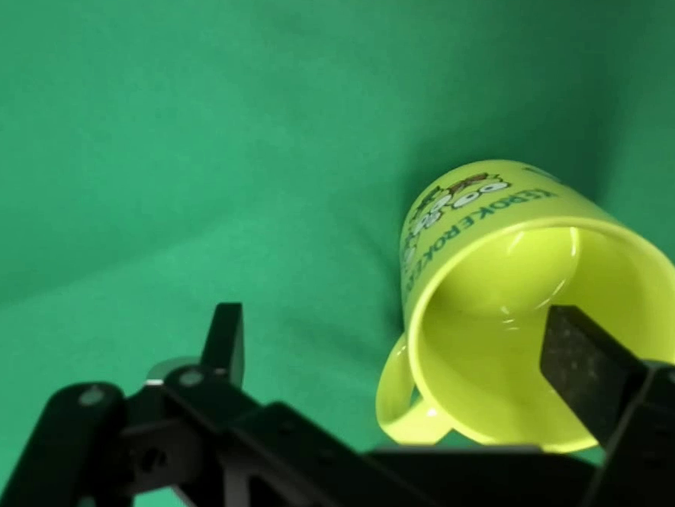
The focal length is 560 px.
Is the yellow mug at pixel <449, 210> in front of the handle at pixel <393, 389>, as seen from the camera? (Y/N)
Y.
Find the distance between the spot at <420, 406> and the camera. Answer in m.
0.213 m.
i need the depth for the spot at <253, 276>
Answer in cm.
28.7 cm.
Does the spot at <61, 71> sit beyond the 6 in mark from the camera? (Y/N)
Y.
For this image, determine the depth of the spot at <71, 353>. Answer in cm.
31.0 cm.
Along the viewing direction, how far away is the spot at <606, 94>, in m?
0.249 m.
